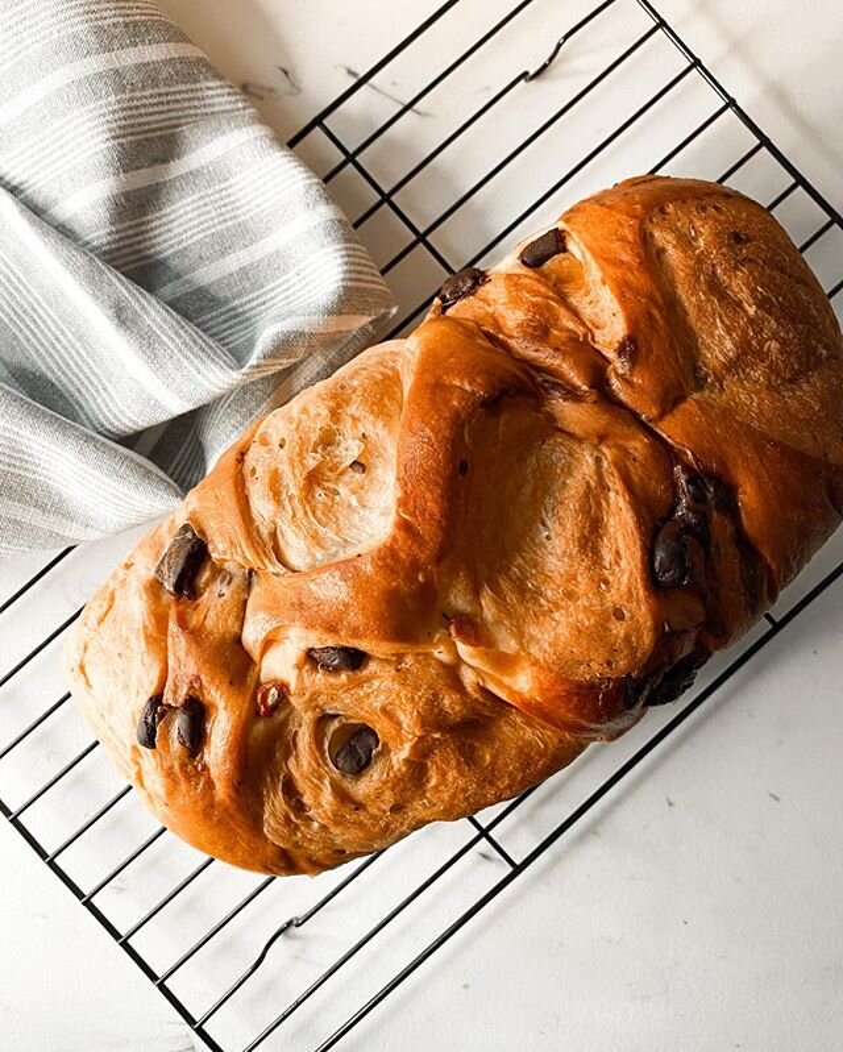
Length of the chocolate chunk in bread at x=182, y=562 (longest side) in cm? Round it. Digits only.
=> 2
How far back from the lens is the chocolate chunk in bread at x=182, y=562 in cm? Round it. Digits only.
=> 51
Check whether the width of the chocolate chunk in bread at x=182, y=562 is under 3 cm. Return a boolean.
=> True
